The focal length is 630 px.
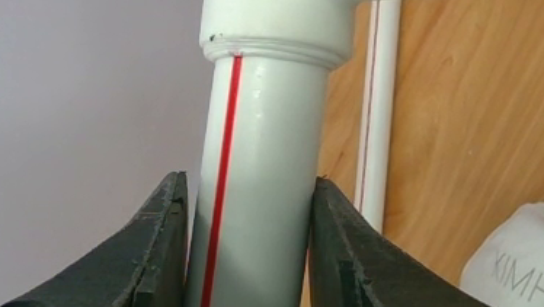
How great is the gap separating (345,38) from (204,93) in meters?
0.491

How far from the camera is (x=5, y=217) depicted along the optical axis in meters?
0.529

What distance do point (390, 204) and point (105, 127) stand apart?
10.11 inches

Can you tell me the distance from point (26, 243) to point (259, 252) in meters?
0.486

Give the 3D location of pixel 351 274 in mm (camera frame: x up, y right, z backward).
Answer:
(-17, 11, -92)

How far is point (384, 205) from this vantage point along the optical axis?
21.47 inches

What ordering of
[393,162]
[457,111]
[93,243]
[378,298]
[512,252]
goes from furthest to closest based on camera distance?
[93,243], [393,162], [457,111], [512,252], [378,298]

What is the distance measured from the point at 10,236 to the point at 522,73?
1.448 ft

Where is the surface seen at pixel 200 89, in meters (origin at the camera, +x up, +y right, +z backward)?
(0.062, -0.070, -0.603)

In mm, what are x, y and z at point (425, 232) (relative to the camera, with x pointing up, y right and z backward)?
(-64, 125, -519)

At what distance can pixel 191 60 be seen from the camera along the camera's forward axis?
0.580 m

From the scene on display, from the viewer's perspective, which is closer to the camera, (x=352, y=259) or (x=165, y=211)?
(x=352, y=259)

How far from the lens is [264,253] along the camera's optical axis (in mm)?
125

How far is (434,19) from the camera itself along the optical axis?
53.2cm

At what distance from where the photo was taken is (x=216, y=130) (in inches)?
5.06

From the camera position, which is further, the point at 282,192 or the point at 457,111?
the point at 457,111

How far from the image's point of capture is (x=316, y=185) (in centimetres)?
13.8

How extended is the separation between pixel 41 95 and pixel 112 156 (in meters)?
0.100

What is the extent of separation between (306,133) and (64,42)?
0.406 metres

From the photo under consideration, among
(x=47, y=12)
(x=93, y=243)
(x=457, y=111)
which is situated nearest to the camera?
(x=47, y=12)

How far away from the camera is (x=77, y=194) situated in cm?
56.7

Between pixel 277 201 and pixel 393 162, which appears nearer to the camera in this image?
pixel 277 201

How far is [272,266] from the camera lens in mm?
125
